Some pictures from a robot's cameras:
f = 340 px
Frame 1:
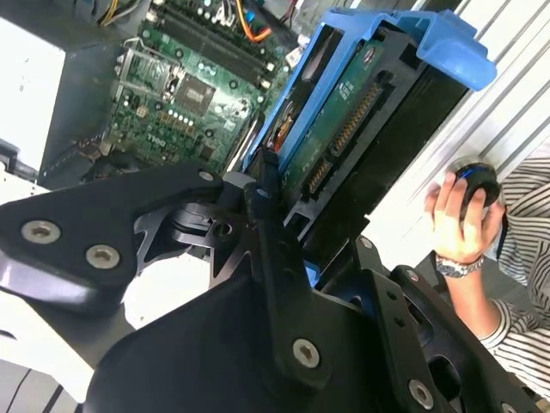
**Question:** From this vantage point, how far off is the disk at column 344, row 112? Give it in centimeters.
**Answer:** The camera is 11 cm from the disk at column 344, row 112.

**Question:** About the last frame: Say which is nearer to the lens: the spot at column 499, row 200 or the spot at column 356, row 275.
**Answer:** It looks like the spot at column 356, row 275 is nearer.

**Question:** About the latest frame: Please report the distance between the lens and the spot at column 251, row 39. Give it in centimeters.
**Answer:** The camera is 38 cm from the spot at column 251, row 39.

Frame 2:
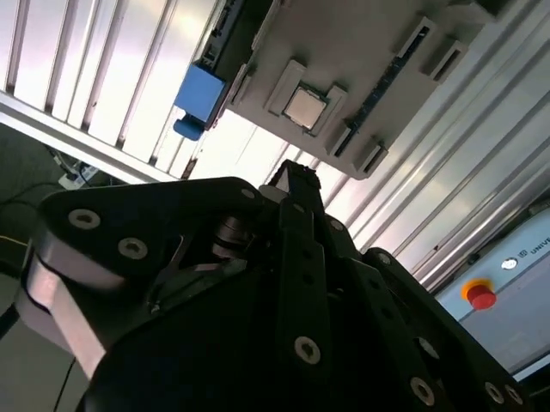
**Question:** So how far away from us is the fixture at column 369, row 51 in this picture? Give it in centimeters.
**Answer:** Close to 32 cm.

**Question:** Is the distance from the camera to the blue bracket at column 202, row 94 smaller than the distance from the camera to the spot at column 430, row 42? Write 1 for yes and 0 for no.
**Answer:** 1

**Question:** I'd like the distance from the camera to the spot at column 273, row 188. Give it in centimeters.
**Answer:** 14 cm or so.

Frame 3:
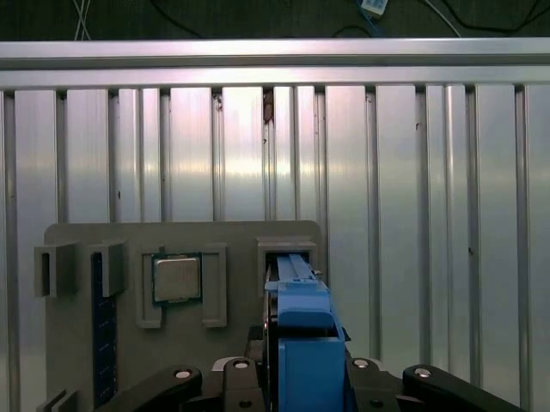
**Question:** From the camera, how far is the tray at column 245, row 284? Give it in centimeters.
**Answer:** Estimated at 25 cm.

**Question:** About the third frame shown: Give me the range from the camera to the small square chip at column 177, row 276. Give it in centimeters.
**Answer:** About 25 cm.

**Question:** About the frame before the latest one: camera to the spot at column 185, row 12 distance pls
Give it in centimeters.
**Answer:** It's 31 cm away.

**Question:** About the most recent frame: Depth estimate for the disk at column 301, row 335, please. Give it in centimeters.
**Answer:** Somewhere near 12 cm.

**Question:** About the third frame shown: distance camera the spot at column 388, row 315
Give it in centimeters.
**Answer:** That's 27 cm.

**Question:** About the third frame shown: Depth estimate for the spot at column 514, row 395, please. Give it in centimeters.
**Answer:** 27 cm or so.

